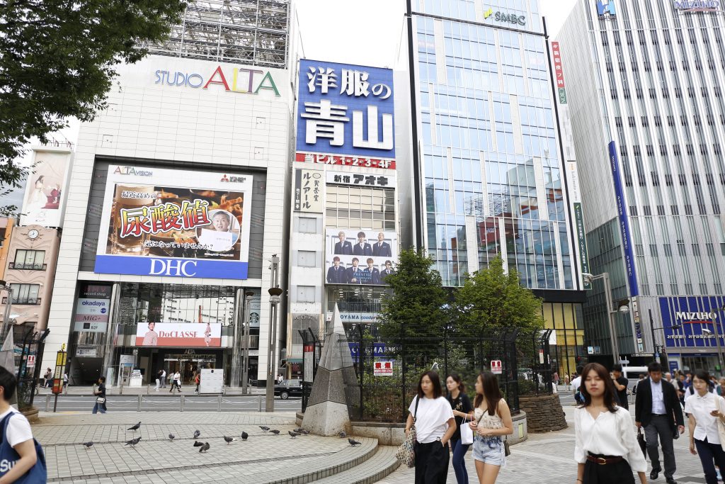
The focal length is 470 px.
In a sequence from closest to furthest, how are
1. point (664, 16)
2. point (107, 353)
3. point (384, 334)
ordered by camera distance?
point (384, 334), point (107, 353), point (664, 16)

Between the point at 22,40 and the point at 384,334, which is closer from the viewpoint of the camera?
the point at 22,40

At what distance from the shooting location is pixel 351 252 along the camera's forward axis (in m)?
48.4

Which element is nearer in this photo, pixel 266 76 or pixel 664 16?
pixel 266 76

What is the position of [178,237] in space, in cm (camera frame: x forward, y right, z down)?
(4581, -1793, -48)

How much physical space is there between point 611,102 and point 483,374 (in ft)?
223

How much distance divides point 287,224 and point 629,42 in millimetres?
52850

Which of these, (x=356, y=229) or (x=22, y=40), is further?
(x=356, y=229)

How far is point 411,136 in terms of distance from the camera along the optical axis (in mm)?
56438

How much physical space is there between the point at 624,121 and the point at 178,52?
5618 cm

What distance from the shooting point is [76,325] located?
44.2 metres

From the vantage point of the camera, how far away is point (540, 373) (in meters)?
15.7

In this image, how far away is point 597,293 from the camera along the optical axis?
62406 millimetres

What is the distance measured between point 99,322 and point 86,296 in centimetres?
299

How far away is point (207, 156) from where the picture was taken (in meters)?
49.0

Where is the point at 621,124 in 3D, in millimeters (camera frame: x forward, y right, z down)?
(61406, 33727, -15318)

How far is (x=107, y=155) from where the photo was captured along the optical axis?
47.4m

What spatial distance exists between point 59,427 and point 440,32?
5938 centimetres

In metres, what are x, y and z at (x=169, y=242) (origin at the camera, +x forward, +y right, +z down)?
(45.56, -18.66, 0.00)

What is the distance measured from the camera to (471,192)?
179ft

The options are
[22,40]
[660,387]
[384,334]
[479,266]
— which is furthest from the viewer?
[479,266]

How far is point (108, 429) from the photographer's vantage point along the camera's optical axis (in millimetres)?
12750

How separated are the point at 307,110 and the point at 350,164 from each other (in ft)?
26.9
